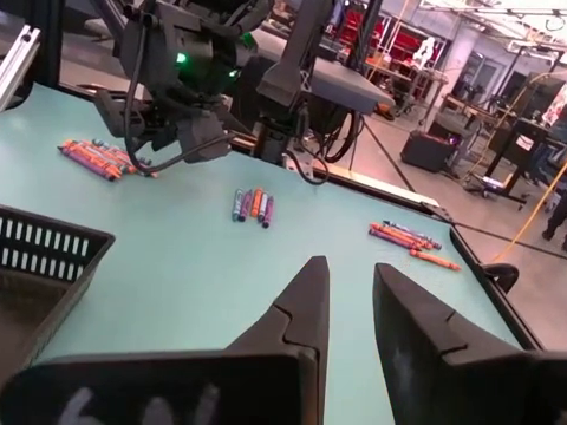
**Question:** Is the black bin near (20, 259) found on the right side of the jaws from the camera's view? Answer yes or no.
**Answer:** No

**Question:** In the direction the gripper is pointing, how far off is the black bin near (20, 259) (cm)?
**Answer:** 17.4 centimeters in the pointing direction.

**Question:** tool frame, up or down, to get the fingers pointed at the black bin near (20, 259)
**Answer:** It's down in the gripper's frame.

